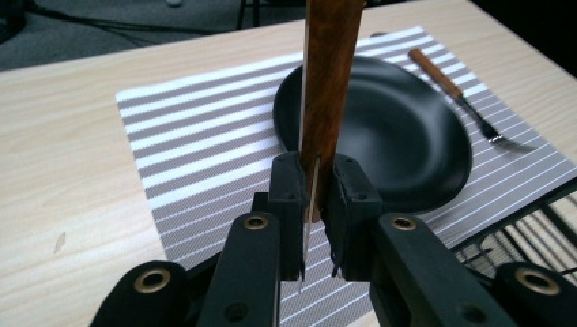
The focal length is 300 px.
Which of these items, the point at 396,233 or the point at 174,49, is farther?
the point at 174,49

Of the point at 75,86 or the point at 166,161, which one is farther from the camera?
the point at 75,86

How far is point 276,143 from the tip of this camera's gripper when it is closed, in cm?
20.0

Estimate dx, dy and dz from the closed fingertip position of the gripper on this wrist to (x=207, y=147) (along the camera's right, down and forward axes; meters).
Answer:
(-0.091, -0.023, 0.183)

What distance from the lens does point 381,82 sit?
1.185 feet

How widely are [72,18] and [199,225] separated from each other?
161.1cm

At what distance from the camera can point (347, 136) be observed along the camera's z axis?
1.047 feet

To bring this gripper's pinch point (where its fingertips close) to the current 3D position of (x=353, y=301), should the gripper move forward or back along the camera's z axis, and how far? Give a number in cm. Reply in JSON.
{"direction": "forward", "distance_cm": 12.2}

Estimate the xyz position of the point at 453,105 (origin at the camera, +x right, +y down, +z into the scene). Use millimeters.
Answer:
(212, -75, 378)

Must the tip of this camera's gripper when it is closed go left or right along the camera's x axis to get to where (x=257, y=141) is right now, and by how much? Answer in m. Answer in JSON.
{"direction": "left", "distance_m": 0.042}

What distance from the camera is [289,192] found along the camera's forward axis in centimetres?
8.0

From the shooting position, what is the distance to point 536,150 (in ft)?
1.161

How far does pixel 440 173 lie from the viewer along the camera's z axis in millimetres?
298

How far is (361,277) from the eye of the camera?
3.29 inches

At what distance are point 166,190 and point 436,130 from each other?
290 mm

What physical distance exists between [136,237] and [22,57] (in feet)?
4.667

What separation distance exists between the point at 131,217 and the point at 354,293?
0.197 m

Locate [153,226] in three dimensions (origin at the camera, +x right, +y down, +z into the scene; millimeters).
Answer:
(-114, 53, 247)

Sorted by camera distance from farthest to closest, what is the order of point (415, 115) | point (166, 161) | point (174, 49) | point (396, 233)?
point (174, 49) > point (415, 115) > point (166, 161) > point (396, 233)

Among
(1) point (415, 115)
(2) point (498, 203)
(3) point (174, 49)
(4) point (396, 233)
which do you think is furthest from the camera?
(3) point (174, 49)

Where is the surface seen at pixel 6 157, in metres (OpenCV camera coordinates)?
(-0.255, -0.006, 0.264)

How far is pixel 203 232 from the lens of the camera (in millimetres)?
250

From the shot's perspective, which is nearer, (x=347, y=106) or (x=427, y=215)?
(x=427, y=215)

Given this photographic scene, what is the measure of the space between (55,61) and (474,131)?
150.1cm

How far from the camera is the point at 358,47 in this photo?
424 millimetres

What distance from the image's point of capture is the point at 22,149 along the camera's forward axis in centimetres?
27.1

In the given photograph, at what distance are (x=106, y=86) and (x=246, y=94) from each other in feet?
0.505
